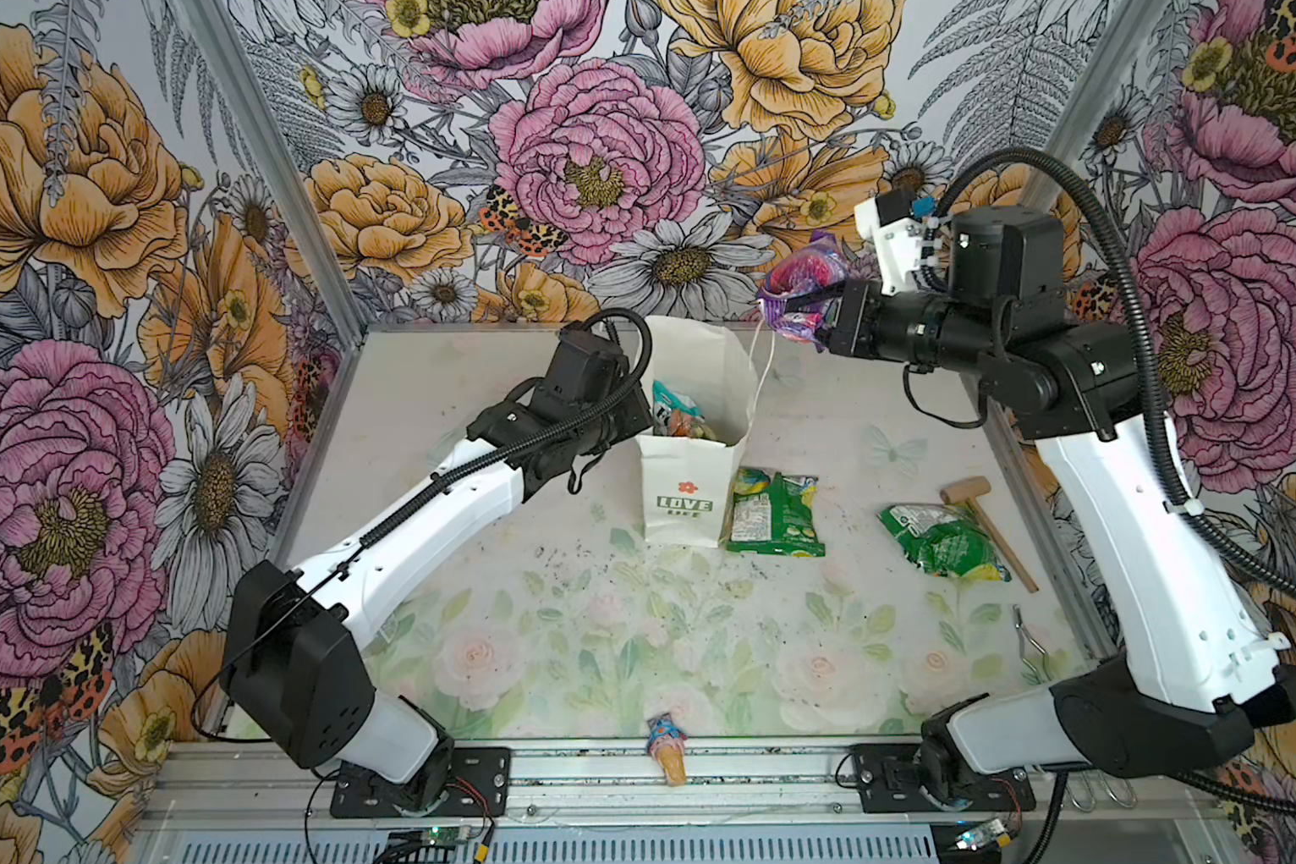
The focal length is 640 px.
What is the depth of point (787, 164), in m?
1.023
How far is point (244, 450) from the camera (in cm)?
93.4
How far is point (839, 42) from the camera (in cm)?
88.4
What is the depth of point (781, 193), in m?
1.061
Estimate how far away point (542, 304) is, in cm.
123.9
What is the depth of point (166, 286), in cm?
77.3
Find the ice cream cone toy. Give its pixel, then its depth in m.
(667, 740), 0.757 m
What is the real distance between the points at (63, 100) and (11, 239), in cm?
16.0
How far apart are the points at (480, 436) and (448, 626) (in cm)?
44.6
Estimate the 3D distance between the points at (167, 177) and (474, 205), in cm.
41.9
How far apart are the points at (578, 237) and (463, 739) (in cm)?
77.5
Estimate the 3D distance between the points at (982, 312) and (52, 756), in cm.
93.8
